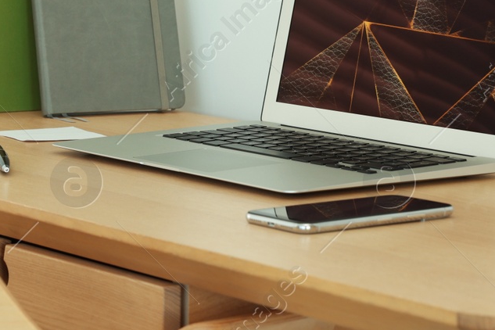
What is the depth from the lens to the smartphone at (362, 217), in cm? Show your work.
Opposite edges: (254, 223), (446, 204)
Actual size across the view ~ 15.6 cm
Size in pixels = sqrt((446 - 254)**2 + (223 - 204)**2) = 193 px
Focal length ~ 1170 px
Distance from the camera = focal length * actual size / size in pixels = 1170 * 15.6 / 193 = 94.6 cm
